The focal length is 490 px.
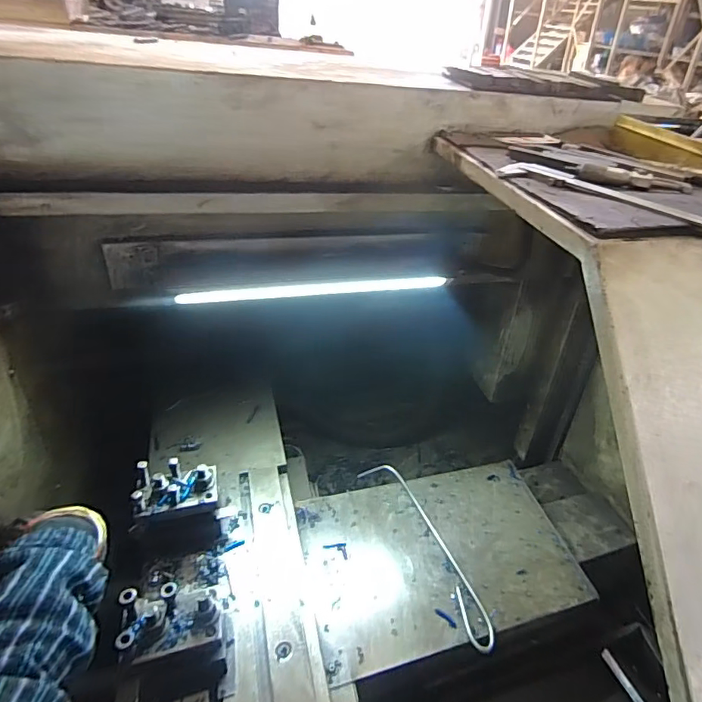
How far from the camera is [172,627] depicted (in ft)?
1.863

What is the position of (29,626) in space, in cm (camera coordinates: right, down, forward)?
(-21.4, 18.5, 38.0)

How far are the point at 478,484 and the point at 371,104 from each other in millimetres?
696

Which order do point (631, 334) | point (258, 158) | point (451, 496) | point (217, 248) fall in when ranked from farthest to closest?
point (451, 496), point (217, 248), point (258, 158), point (631, 334)

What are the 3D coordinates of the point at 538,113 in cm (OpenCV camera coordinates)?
(25.7, -32.4, 62.7)

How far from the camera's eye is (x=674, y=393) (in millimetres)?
347

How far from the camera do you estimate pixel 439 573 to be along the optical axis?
2.586 feet

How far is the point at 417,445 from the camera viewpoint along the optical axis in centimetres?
131.3

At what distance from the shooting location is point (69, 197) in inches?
22.06

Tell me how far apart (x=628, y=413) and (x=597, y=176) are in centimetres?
26.9

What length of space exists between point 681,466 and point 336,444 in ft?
3.373

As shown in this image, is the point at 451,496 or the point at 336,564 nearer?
the point at 336,564

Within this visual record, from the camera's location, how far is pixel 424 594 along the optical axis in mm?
762

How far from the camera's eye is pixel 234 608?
0.660m

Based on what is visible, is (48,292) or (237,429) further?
(237,429)

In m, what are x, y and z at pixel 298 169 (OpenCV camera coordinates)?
(-0.063, -0.230, 0.621)

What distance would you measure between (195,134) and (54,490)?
59.5cm

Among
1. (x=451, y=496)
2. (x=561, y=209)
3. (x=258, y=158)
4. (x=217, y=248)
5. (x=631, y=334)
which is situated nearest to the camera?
(x=631, y=334)

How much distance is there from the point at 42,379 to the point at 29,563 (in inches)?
17.95

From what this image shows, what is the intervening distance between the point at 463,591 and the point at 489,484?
0.232 metres

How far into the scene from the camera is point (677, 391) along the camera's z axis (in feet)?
1.139

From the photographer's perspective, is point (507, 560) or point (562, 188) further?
point (507, 560)

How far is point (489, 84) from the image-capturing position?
618 mm
